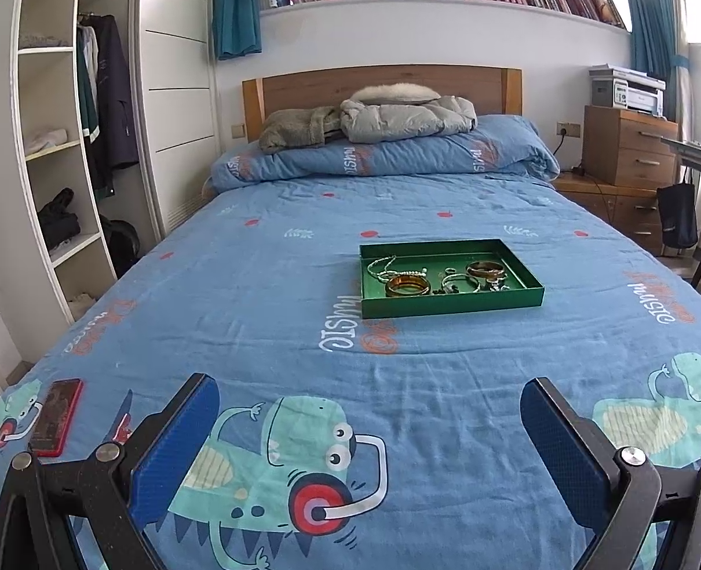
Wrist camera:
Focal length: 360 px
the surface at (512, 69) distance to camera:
153.4 cm
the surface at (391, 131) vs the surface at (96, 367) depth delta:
88.1 cm
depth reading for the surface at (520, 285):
58.9 cm
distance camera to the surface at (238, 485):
31.7 cm
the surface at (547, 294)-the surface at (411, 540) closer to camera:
the surface at (411, 540)
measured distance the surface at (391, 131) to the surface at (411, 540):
140.9 cm
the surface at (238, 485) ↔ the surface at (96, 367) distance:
36.5 cm
